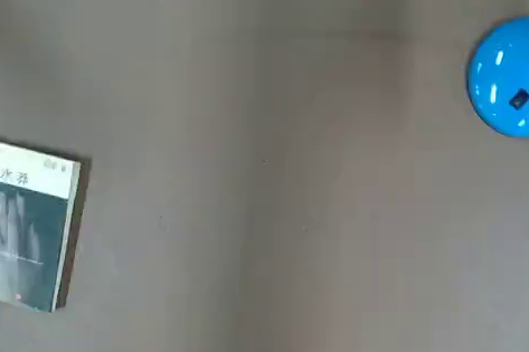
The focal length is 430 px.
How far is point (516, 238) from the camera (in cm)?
54.1
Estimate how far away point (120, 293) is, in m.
0.59
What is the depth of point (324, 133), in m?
0.55
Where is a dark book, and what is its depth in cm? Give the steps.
Position in the image: (12, 199)
Endpoints: (1, 300), (19, 148)
Size in pixels = √((19 − 1)² + (300 − 148)²) = 153 px
True size ≈ 21.3 cm
Depth = focal length × true size / size in pixels = 430 × 21.3 / 153 = 59.9 cm
